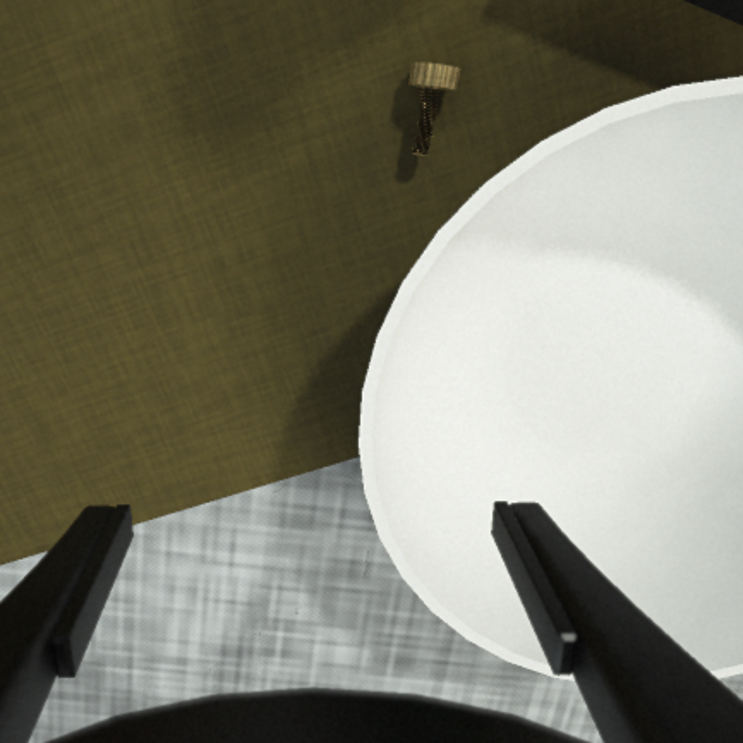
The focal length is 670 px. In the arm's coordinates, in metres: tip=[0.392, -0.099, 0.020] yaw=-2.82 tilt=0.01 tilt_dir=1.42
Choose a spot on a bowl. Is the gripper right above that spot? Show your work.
Bowl: pixel (670, 371)
Where the gripper would land: (310, 324)
Offset right in the image ≈ 0.103 m
Offset up in the image ≈ -0.014 m
Image right, in the arm's axes = (cos(yaw), sin(yaw)) = (cos(-2.82), sin(-2.82)) = (-0.949, -0.316)
Image up, in the arm's axes = (-sin(yaw), cos(yaw)) = (0.316, -0.949)
Move = offset right * image right + offset up * image up = 0.103 * (-0.949, -0.316) + (-0.014) * (0.316, -0.949) = (-0.102, -0.019) m
Target = tip + move = (0.392, -0.099) + (-0.102, -0.019) = (0.290, -0.118) m
Length of the move = sqrt((-0.102)^2 + (-0.019)^2) = 0.104 m
Lined up (within 0.02 m)? 0.104 >= 0.02, so no
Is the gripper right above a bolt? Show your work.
Bolt: pixel (431, 96)
Where the gripper would land: (310, 324)
Offset right in the image ≈ 0.031 m
Offset up in the image ≈ 0.061 m
Image right, in the arm's axes = (cos(yaw), sin(yaw)) = (cos(-2.82), sin(-2.82)) = (-0.949, -0.316)
Image up, in the arm's axes = (-sin(yaw), cos(yaw)) = (0.316, -0.949)
Move = offset right * image right + offset up * image up = 0.031 * (-0.949, -0.316) + 0.061 * (0.316, -0.949) = (-0.010, -0.068) m
Target = tip + move = (0.392, -0.099) + (-0.010, -0.068) = (0.382, -0.167) m
Length of the move = sqrt((-0.010)^2 + (-0.068)^2) = 0.069 m
Lined up (within 0.02 m)? 0.069 >= 0.02, so no
